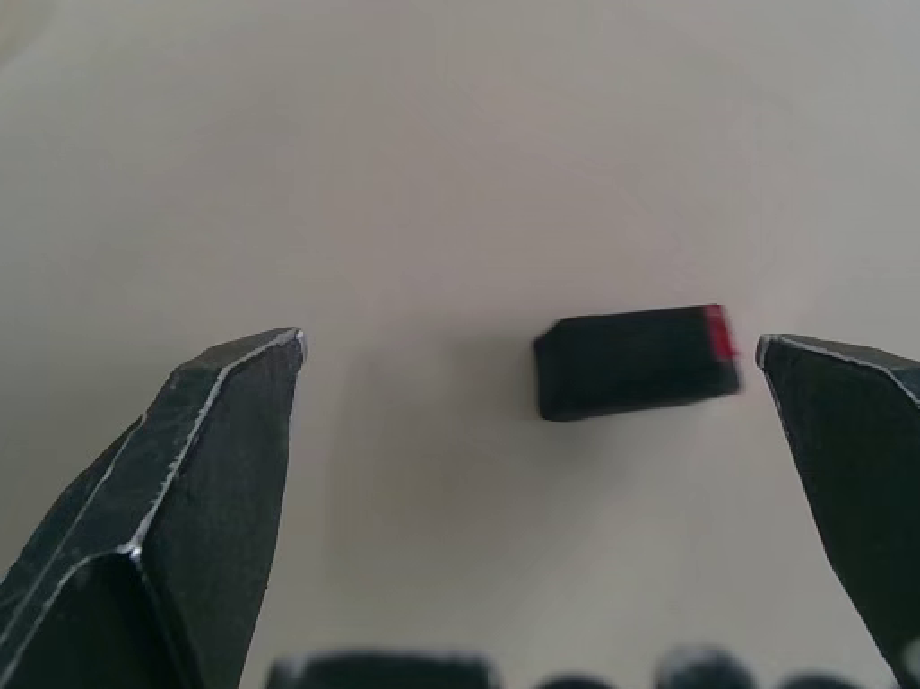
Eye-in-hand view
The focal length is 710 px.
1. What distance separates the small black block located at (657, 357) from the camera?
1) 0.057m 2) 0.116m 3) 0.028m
2
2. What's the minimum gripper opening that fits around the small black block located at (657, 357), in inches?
0.6in.
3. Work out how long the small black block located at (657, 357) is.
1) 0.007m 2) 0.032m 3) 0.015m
2
